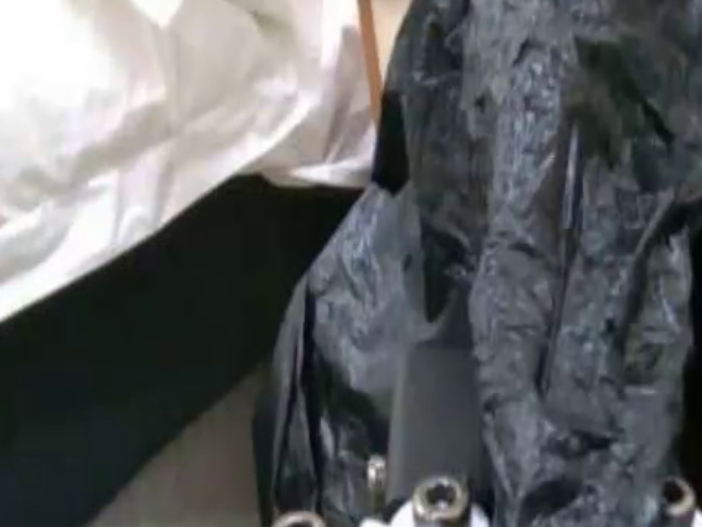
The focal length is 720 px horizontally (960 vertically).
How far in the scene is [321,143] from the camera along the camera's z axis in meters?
0.657

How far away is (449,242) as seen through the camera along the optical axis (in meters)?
0.132

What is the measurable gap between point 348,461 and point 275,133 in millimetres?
400

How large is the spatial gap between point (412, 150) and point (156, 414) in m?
0.429

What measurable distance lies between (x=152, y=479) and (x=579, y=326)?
48.2 centimetres

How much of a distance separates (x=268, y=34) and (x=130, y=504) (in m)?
0.262

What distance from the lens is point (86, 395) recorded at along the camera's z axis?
1.554 ft

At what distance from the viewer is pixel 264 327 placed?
0.657m

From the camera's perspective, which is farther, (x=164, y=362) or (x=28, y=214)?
(x=164, y=362)

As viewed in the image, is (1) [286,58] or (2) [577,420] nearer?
(2) [577,420]

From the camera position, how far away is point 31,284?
405 millimetres

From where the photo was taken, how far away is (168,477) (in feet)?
1.798

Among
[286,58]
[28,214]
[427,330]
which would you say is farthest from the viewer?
[286,58]

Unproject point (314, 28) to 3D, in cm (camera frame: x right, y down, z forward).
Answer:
(-2.4, -12.3, 52.3)

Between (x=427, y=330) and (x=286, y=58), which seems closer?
(x=427, y=330)

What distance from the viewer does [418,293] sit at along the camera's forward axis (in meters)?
0.142

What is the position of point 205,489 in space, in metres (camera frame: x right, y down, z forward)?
(-0.116, 0.138, 0.590)

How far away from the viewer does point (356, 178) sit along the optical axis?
0.701 m

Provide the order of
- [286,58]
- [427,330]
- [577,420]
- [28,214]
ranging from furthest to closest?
[286,58] → [28,214] → [427,330] → [577,420]

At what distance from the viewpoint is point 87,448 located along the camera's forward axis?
474 mm

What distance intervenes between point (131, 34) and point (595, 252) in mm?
386

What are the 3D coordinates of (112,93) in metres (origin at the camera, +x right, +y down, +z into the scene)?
(-0.133, -0.071, 0.431)

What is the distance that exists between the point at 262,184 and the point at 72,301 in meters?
0.219
